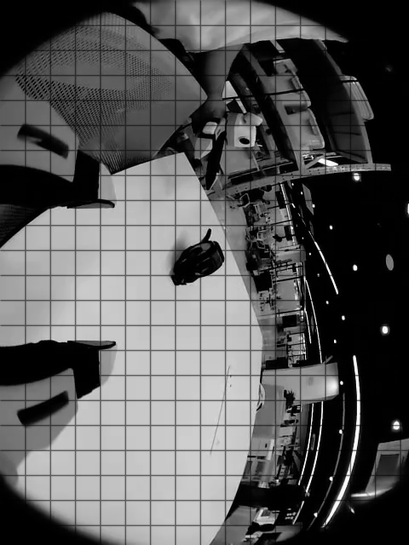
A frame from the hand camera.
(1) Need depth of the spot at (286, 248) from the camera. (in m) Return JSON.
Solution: {"estimate_m": 5.34}
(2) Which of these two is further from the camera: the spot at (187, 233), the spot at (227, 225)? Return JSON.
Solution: {"estimate": "spot at (227, 225)"}
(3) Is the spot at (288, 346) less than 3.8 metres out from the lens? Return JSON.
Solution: {"estimate": false}
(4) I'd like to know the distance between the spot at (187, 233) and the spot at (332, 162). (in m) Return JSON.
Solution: {"estimate_m": 3.58}
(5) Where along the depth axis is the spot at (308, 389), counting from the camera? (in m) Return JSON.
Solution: {"estimate_m": 3.49}
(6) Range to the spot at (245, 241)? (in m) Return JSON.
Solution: {"estimate_m": 5.08}
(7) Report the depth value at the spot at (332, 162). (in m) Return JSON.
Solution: {"estimate_m": 2.10}
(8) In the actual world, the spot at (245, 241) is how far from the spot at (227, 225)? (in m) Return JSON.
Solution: {"estimate_m": 1.64}
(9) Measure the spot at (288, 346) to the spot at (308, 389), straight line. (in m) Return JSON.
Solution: {"estimate_m": 1.75}
